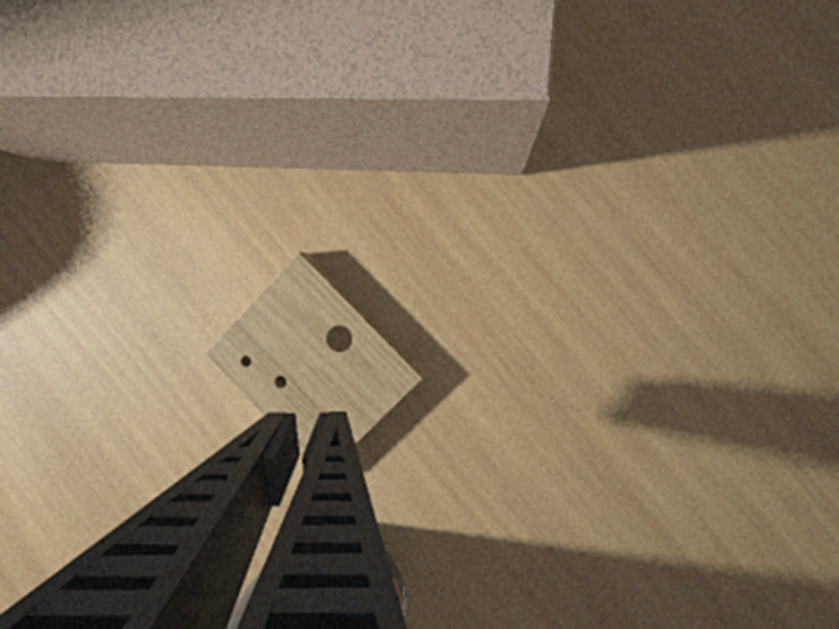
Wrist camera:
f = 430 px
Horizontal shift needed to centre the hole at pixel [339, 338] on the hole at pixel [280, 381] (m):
0.026 m
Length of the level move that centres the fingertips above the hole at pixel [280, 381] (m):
0.026 m
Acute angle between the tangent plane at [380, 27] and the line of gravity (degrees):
90 deg
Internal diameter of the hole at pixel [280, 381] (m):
0.005 m
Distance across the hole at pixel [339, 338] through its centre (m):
0.009 m
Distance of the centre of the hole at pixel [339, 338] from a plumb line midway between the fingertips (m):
0.021 m
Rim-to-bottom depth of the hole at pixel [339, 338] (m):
0.004 m
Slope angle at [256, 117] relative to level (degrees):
90 deg
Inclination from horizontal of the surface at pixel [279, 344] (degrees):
0 deg
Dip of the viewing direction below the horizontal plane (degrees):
82 deg
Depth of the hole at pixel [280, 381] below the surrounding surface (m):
0.007 m
